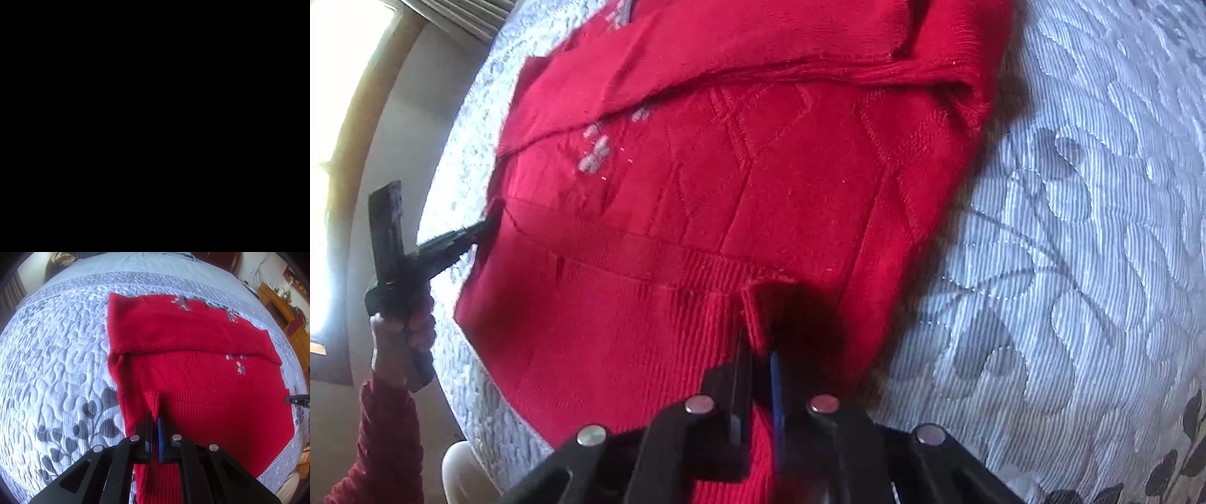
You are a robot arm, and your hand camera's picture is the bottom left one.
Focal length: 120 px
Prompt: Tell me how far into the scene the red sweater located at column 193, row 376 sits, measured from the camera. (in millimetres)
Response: 151 mm

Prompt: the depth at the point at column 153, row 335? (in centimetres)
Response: 16.2 cm

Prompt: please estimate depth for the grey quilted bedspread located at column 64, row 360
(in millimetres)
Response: 133 mm

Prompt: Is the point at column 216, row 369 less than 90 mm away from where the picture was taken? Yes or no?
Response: No

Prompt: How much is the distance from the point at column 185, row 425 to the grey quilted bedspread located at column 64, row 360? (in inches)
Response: 7.2 in

